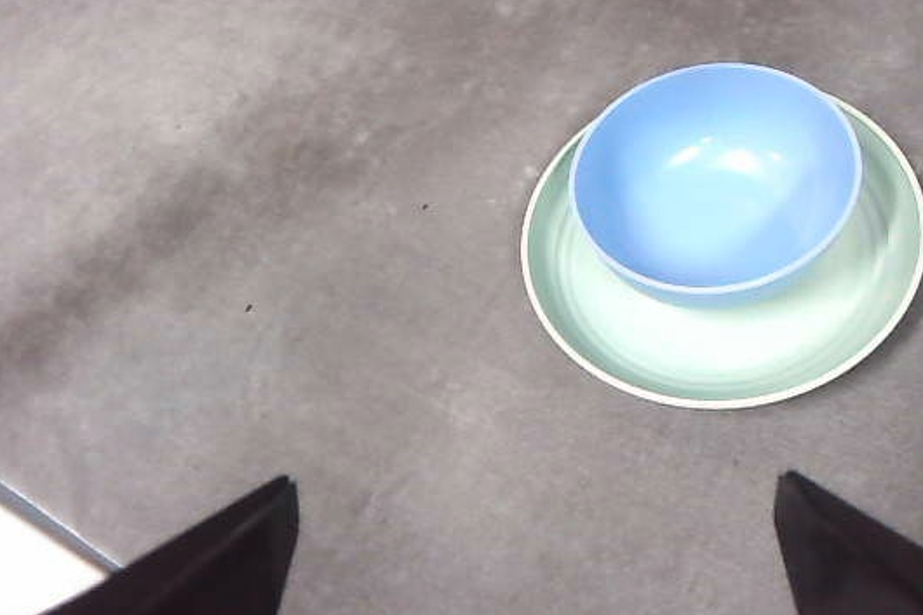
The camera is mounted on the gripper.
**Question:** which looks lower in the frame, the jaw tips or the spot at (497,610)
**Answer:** the spot at (497,610)

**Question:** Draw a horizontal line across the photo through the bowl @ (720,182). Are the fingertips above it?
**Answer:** no

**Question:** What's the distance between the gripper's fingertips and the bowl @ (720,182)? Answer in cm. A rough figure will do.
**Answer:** 35

